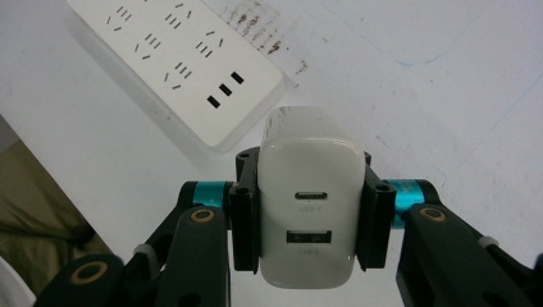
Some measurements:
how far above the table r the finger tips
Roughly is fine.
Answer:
13 cm
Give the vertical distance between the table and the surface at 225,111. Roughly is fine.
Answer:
3 cm
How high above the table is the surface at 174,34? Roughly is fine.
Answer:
3 cm
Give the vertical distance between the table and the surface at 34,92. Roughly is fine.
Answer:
0 cm
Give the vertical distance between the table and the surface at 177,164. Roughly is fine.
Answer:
0 cm
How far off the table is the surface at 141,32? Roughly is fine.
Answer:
3 cm
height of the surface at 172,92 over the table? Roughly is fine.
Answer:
3 cm
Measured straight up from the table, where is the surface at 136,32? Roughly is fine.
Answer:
3 cm
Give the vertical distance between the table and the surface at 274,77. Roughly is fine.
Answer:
3 cm
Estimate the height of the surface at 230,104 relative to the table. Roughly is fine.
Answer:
3 cm
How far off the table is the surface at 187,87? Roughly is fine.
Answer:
3 cm
